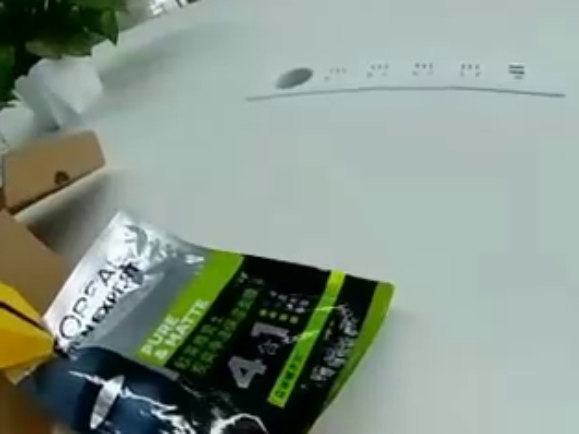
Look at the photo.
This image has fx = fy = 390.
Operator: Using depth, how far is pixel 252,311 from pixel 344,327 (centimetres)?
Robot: 3.9 centimetres
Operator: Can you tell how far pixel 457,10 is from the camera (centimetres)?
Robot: 40.9 centimetres
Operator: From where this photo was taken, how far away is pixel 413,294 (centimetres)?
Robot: 18.1 centimetres
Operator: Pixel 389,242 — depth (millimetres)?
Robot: 208 millimetres
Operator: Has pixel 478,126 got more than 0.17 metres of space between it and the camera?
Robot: Yes
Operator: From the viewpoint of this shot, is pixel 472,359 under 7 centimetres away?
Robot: No
